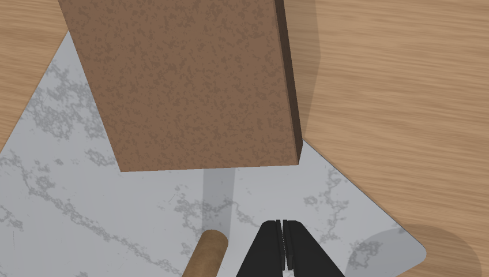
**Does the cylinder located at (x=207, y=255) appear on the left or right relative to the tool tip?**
Left, judging by the image.

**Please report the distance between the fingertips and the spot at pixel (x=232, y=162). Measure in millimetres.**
128 mm away.

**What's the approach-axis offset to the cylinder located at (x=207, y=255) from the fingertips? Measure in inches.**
Approximately 5.1 in.

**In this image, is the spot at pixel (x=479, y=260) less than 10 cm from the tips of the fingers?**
no

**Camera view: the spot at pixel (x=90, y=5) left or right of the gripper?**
It's left for the spot at pixel (x=90, y=5).

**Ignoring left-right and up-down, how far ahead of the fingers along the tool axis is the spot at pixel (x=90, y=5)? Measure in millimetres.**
Approx. 130 mm.

